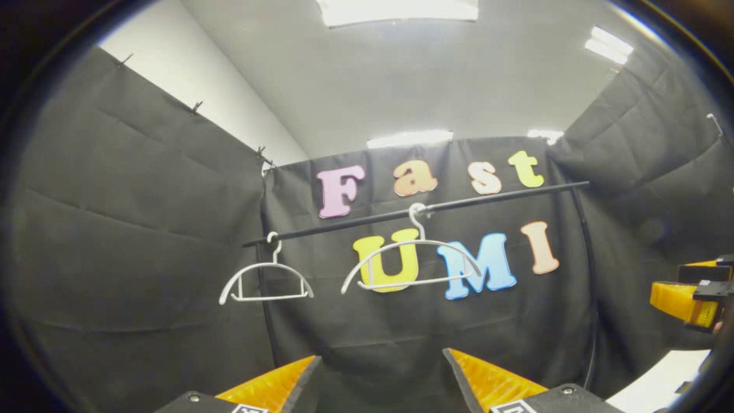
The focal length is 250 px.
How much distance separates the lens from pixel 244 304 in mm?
966

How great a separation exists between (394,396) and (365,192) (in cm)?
120.6

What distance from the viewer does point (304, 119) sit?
2985 mm

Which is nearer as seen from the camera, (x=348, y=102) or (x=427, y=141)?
(x=427, y=141)

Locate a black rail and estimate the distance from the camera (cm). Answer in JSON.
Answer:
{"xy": [429, 208], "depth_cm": 56.5}

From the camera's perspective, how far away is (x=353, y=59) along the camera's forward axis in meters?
2.136

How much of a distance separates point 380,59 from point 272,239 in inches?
93.18

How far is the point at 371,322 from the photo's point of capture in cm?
99.2

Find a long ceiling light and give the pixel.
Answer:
[398,1]

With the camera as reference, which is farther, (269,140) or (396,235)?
(269,140)

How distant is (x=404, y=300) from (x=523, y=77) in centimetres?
271.2

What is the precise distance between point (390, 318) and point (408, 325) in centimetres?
9.1

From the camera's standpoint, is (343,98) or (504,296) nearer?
(504,296)

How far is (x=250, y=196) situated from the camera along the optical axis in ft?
4.371

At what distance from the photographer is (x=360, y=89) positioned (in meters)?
2.516

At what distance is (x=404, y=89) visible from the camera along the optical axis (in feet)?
8.092

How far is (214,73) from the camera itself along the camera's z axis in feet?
5.541

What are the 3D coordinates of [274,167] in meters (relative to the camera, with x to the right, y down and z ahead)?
(-0.617, -0.306, 1.574)

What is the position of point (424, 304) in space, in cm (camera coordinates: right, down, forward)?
(25.6, 49.6, 100.6)
